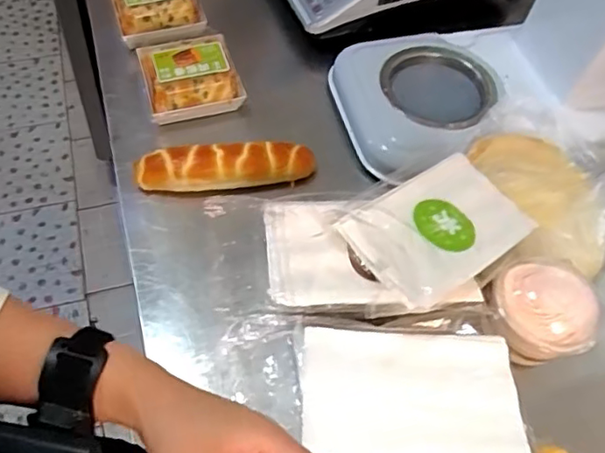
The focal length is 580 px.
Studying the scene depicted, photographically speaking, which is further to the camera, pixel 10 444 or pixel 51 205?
pixel 51 205

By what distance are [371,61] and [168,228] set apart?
1.113 feet

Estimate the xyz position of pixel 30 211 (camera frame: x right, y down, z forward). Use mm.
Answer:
(-721, -39, 1445)

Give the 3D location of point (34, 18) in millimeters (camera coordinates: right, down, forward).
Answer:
(-894, -693, 1764)

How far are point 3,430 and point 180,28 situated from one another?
56.6 cm

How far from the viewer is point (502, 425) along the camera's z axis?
1.647 ft

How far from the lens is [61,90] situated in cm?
163.8

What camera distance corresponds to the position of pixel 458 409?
1.656 ft

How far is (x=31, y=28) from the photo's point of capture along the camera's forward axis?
5.713 ft

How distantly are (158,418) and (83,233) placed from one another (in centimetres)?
118.9

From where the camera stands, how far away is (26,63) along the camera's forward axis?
1669 millimetres

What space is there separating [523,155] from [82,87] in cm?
91.7

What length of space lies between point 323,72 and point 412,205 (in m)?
0.32

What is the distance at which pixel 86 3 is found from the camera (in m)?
0.94

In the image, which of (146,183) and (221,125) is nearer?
(146,183)

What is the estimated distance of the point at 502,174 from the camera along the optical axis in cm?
67.5

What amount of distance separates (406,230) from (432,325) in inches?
3.38

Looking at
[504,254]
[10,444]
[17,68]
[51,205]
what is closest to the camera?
[10,444]

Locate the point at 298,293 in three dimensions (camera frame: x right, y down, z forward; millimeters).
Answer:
(-6, 58, 525)

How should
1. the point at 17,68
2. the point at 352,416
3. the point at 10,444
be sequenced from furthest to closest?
the point at 17,68, the point at 352,416, the point at 10,444

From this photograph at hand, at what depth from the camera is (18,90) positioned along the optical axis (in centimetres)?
162.8

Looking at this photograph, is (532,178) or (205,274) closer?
(205,274)

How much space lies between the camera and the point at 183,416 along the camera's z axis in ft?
1.17
